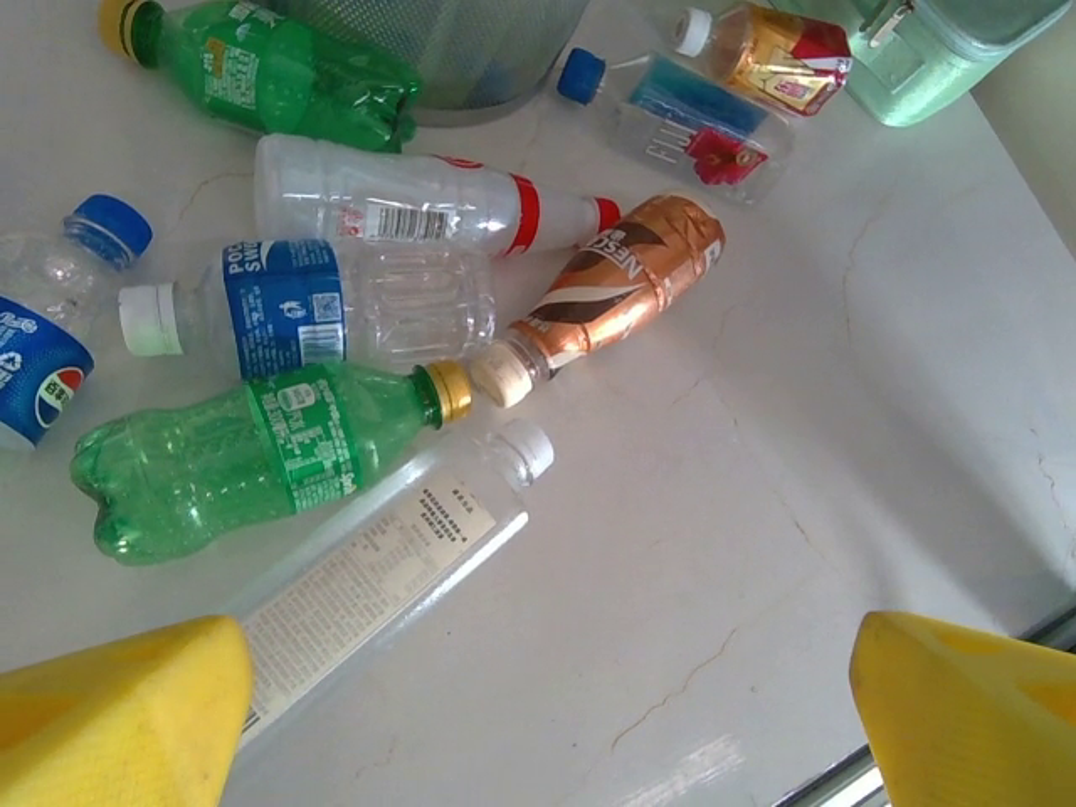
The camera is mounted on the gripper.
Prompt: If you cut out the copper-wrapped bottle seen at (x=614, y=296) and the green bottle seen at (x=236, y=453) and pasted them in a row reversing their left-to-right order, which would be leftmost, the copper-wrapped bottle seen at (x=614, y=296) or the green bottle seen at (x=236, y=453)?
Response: the copper-wrapped bottle

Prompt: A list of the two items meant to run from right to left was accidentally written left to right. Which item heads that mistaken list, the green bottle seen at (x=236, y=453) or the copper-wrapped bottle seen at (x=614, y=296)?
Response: the green bottle

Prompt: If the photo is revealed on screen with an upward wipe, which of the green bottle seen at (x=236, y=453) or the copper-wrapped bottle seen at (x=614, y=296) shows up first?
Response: the green bottle

